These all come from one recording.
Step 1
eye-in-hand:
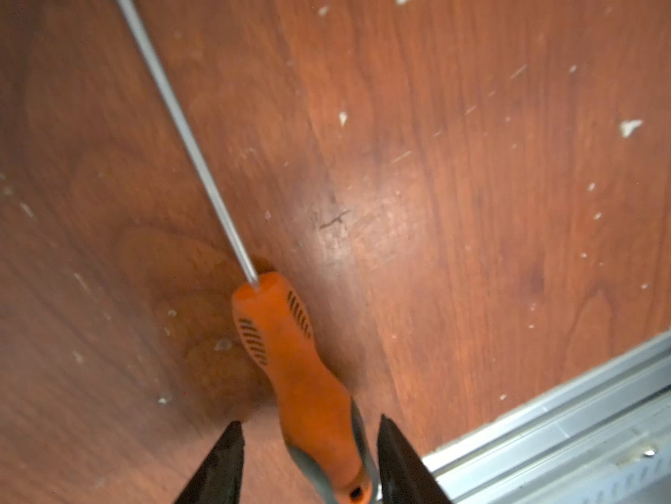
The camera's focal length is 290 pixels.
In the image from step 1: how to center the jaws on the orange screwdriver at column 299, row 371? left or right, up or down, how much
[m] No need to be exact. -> left 0.00, up 0.02
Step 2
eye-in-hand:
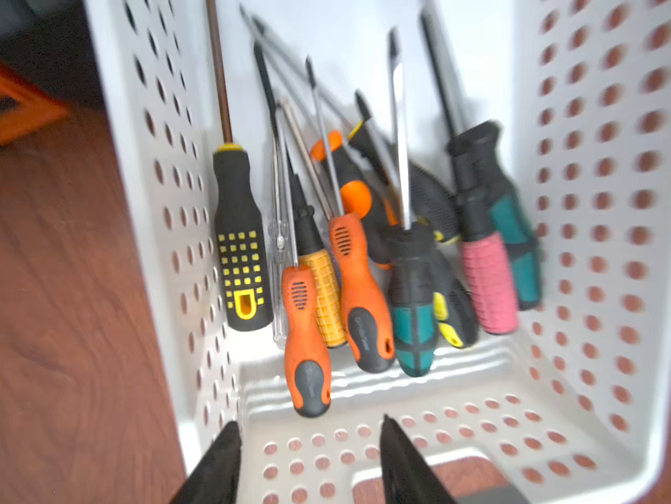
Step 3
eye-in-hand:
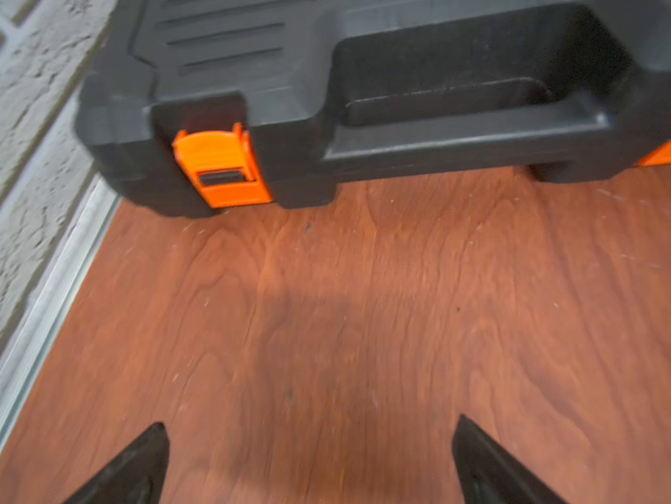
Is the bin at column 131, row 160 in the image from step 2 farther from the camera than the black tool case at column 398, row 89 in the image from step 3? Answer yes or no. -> No.
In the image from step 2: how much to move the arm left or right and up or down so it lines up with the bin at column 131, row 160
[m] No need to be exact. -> left 0.06, up 0.07
